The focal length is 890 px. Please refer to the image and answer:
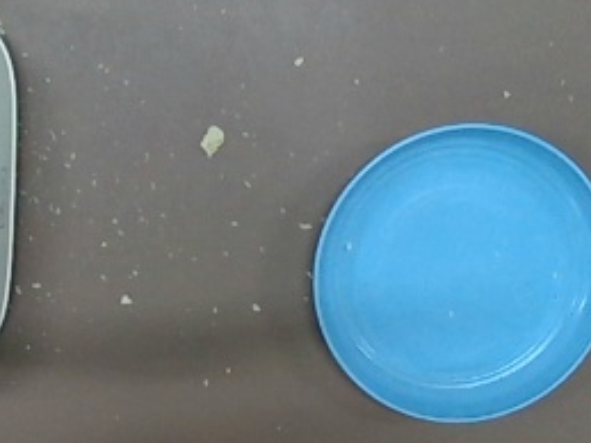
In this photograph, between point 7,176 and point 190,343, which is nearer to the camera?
point 7,176

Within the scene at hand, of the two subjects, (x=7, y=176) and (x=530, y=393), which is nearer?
(x=7, y=176)

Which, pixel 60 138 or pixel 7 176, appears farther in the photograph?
pixel 60 138

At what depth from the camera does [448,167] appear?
1.962 feet

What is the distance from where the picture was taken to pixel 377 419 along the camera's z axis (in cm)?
62.1

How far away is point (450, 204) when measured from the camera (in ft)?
1.98

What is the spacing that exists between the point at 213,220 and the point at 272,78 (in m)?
0.10

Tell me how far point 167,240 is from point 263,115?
10.4 cm

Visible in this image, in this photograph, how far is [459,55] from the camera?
1.958ft

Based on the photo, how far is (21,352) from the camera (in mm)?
593

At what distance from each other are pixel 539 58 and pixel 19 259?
0.37 metres

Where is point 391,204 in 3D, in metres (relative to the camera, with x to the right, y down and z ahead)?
(0.062, -0.010, 0.599)

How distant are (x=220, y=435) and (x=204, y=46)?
0.26m

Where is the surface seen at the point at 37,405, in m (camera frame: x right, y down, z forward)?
(-0.181, 0.129, 0.599)

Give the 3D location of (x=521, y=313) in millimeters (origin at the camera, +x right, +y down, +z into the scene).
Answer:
(152, 64, 615)

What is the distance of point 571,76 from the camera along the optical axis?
1.984ft

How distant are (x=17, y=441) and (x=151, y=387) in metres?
0.10

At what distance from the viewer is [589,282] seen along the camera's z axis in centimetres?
60.9

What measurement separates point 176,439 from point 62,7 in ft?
0.99

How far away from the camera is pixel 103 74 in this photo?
1.895ft

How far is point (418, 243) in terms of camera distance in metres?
0.60
